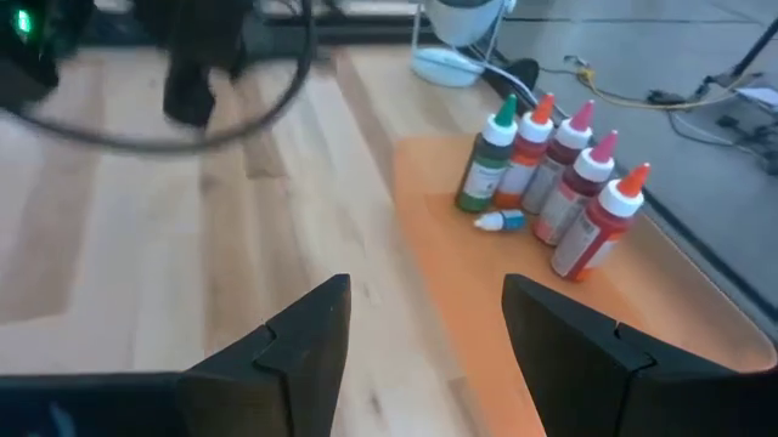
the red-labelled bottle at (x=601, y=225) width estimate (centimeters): 3.3
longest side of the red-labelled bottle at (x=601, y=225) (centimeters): 11.6
